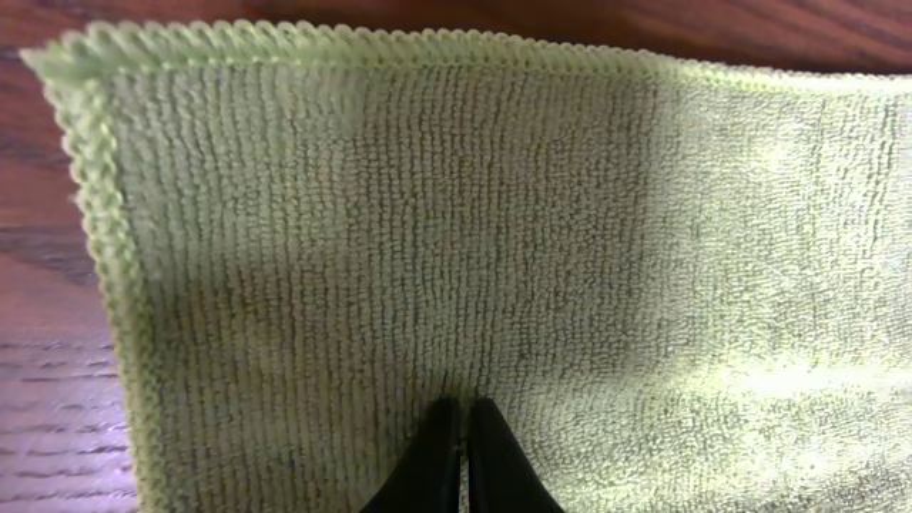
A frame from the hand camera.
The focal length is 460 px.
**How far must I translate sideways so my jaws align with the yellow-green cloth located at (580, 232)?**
Roughly 2.7 cm right for the yellow-green cloth located at (580, 232).

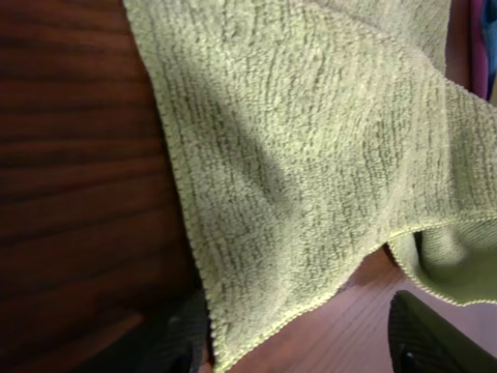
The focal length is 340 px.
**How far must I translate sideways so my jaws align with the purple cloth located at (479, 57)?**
Roughly 20.5 cm right for the purple cloth located at (479, 57).

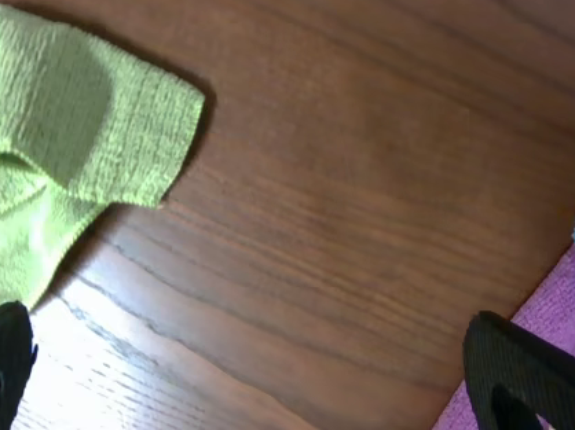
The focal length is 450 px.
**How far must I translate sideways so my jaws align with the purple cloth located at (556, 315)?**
Roughly 14.0 cm right for the purple cloth located at (556, 315).

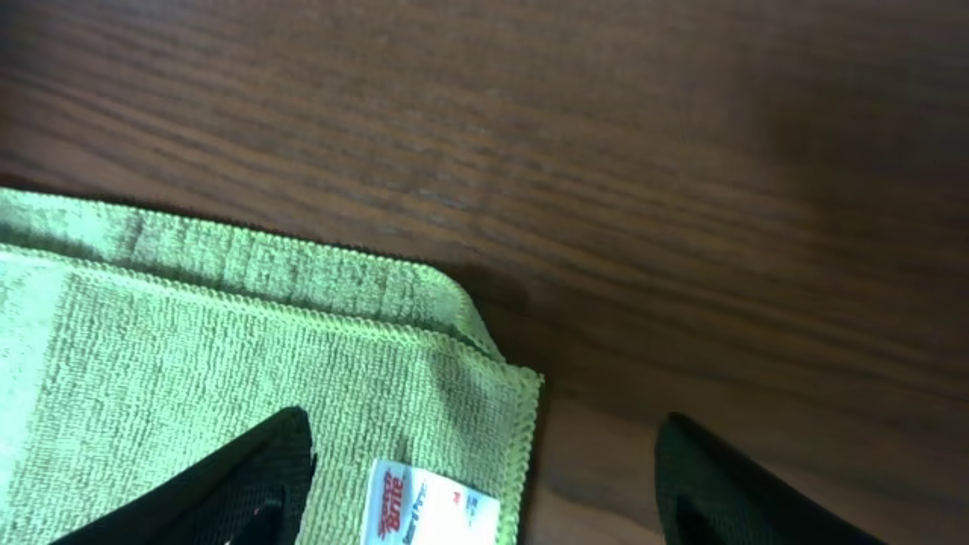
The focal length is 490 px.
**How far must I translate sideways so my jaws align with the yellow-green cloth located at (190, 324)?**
Roughly 9.0 cm left for the yellow-green cloth located at (190, 324).

